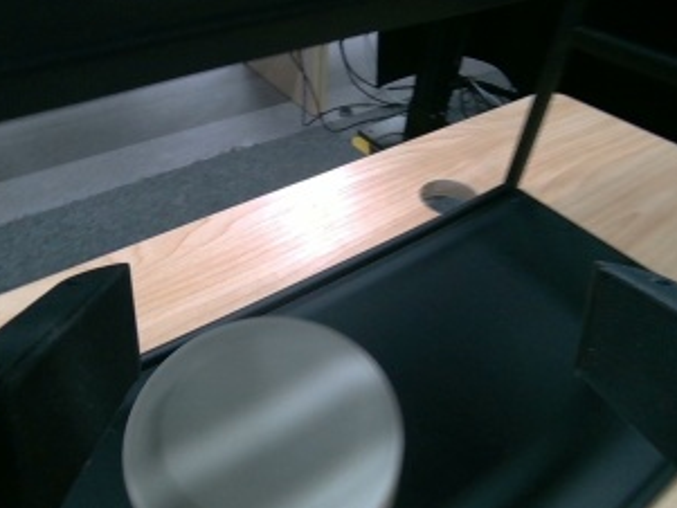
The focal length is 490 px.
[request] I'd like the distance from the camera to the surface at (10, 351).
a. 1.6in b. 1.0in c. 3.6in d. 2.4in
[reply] d
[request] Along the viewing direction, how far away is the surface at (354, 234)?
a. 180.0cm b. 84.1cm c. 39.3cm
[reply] c
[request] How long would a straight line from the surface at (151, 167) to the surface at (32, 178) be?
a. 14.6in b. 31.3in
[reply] a
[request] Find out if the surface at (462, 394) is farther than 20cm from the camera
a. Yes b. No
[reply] a
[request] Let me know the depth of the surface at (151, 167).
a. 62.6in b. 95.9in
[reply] a
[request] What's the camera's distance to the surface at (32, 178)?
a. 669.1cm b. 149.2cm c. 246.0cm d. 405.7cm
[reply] b
